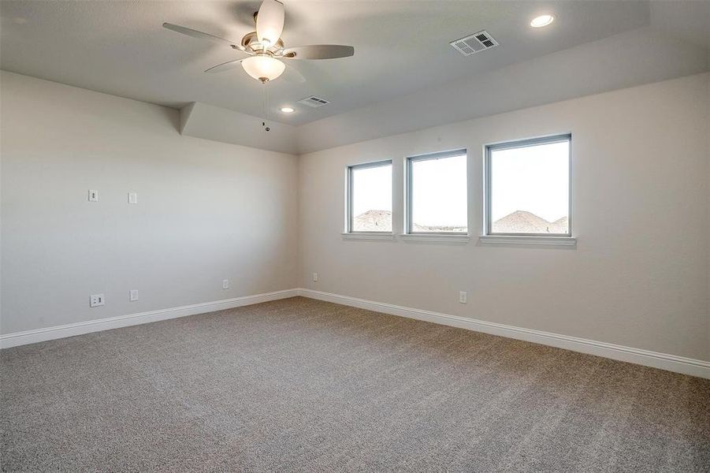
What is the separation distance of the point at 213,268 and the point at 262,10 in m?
3.68

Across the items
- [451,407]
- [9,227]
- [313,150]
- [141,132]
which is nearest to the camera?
[451,407]

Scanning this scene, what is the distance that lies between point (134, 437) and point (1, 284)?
9.02 feet

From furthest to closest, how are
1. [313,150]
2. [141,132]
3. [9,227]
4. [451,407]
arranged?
[313,150] → [141,132] → [9,227] → [451,407]

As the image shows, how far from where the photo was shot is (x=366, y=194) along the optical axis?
5.46 m

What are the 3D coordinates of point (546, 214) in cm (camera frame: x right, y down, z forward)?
(199, -23, 376)

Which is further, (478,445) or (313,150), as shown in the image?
(313,150)

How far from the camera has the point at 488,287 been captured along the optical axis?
4.03m

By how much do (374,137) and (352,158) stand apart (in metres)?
0.52

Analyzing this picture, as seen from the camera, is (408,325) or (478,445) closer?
(478,445)

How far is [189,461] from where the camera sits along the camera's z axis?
1815 mm

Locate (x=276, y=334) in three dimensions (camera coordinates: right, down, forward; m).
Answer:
(-0.86, 1.08, 3.97)

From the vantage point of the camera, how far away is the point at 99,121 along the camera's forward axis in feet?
13.4

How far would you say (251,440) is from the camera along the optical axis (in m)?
2.01

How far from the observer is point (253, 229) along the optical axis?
559 cm

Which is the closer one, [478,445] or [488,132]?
[478,445]

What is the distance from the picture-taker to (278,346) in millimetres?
3586

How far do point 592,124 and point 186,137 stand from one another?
4705mm

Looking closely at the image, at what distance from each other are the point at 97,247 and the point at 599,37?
5.25 m

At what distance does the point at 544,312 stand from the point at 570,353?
43cm

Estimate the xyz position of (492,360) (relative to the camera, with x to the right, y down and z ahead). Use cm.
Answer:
(122, 110, 320)

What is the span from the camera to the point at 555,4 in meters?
2.38

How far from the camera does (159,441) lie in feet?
6.53
